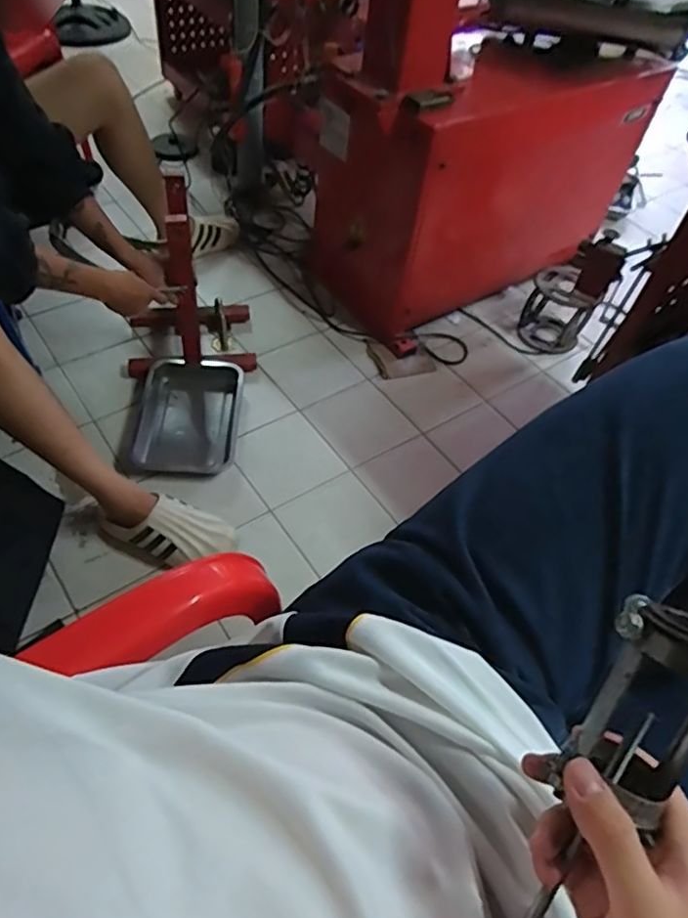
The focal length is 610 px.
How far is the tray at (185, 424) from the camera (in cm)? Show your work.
Opposite edges: (182, 358), (182, 476)
Actual span ≈ 25.5 cm
Apparent span = 476 − 358 = 118 px
Distance = focal length × actual span / apparent span = 610 × 25.5 / 118 = 131.8 cm
